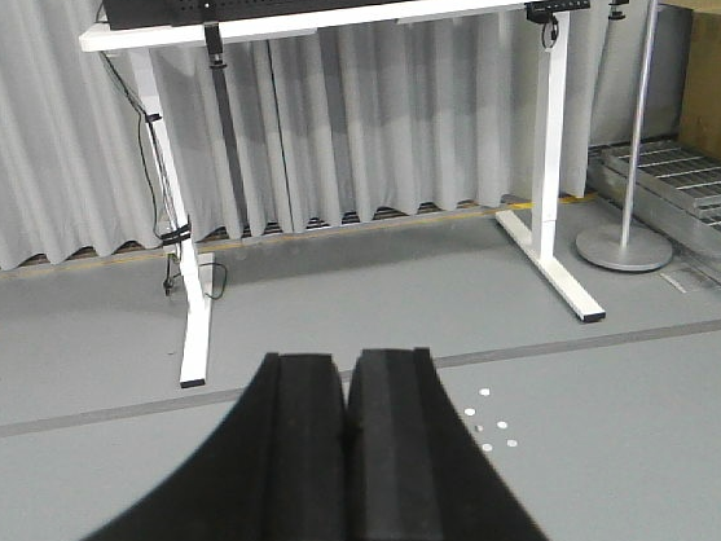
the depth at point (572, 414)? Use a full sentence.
Point (572, 414) is at a depth of 1.395 meters.
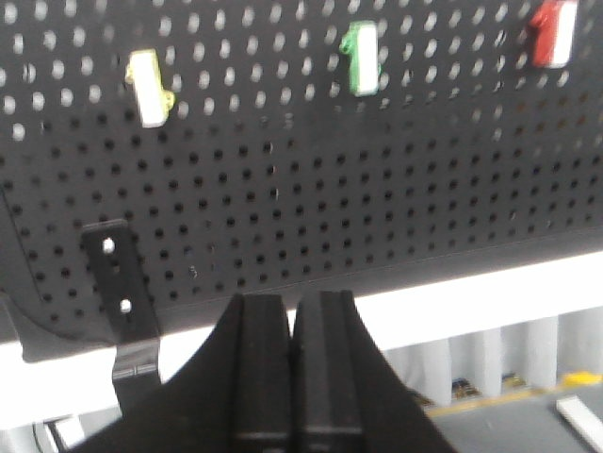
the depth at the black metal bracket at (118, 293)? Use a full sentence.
The black metal bracket at (118, 293) is at a depth of 0.308 meters.
